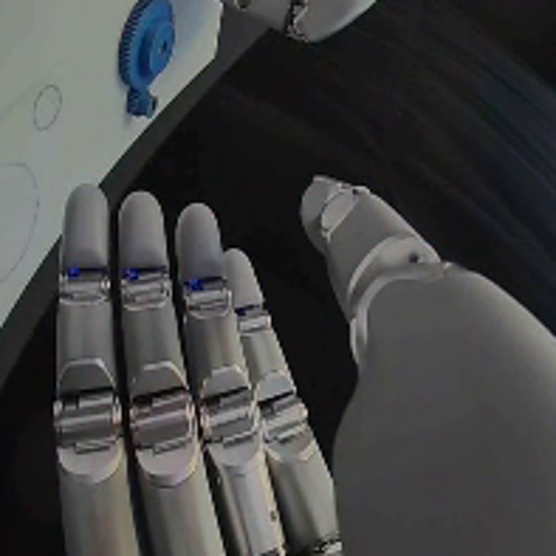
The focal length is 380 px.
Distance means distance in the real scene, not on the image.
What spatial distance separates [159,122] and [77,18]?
19.0 cm

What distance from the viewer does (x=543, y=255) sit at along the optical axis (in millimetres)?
1287

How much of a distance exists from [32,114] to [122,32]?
89 mm

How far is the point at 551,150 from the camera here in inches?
73.78

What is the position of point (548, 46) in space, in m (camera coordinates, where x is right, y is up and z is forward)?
(2.168, 1.654, 2.441)

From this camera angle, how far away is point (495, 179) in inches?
55.23

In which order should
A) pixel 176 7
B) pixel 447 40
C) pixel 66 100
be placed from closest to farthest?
pixel 66 100 < pixel 176 7 < pixel 447 40

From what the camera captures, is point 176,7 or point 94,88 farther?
point 176,7

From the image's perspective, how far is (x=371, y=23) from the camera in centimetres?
159.8

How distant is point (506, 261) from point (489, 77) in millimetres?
1334

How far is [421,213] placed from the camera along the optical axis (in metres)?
1.107

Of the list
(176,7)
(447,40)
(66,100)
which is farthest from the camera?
(447,40)

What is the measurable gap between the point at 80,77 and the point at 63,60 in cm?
2.3

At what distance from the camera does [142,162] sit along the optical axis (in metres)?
0.391

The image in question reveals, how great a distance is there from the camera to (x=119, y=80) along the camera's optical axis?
281 mm

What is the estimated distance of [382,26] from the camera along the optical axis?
1644 mm

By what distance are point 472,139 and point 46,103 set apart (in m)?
1.648

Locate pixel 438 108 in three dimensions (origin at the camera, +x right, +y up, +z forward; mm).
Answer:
(667, 602, 1480)

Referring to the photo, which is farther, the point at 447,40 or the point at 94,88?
the point at 447,40

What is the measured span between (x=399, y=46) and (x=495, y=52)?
4.239 feet

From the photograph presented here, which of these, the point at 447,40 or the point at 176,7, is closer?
the point at 176,7

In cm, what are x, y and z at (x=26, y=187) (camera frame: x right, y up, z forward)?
(-16.5, 4.9, 22.2)

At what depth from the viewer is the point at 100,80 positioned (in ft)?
0.835
